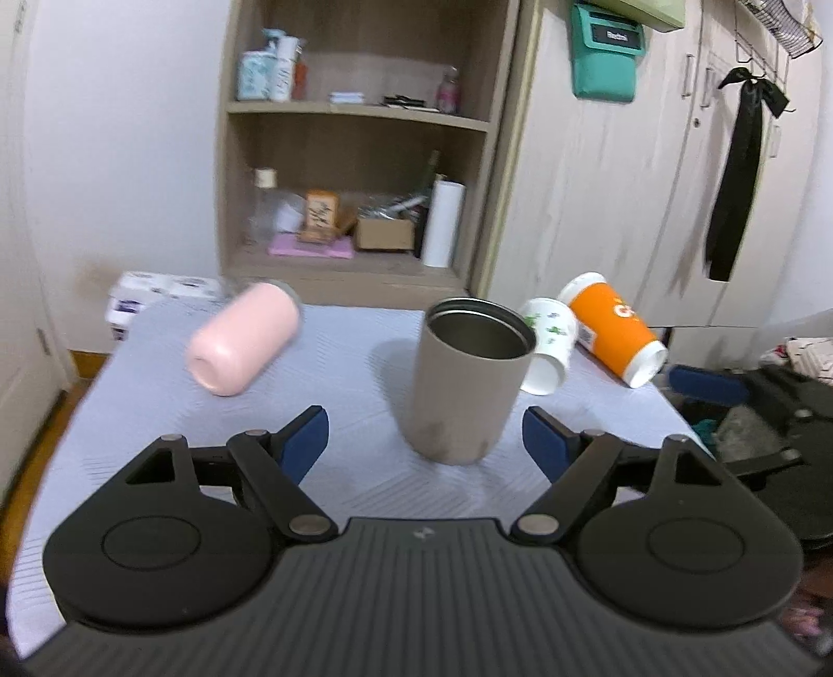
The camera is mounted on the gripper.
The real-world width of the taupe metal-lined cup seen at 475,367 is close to 6.7 cm.
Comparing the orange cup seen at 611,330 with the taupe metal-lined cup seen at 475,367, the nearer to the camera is the taupe metal-lined cup.
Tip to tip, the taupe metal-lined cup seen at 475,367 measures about 11.7 cm.
